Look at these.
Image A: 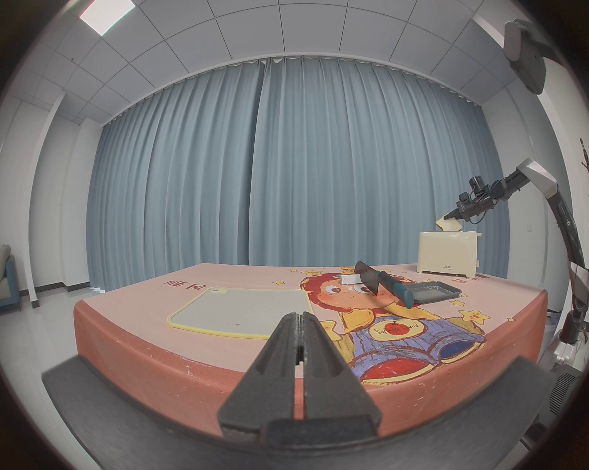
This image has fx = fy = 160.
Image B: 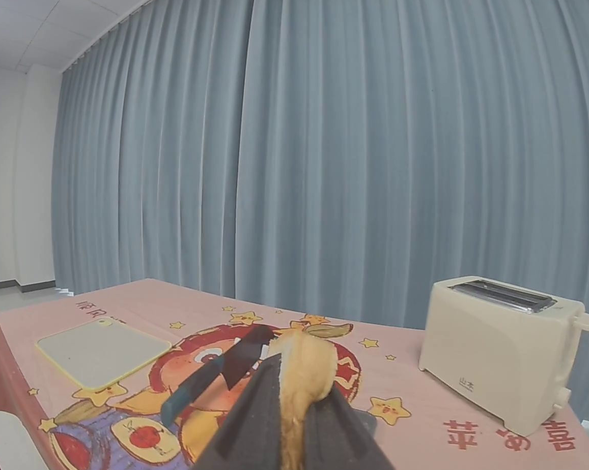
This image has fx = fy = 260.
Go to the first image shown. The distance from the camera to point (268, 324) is 23.4 centimetres.
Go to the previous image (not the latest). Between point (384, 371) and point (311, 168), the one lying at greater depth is point (311, 168).
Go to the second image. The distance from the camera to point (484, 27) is 77.0 centimetres.
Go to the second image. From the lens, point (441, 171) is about 93.8 centimetres away.
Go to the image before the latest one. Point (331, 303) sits 32.1 centimetres from the camera.
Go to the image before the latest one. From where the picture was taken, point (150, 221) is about 125.9 centimetres away.
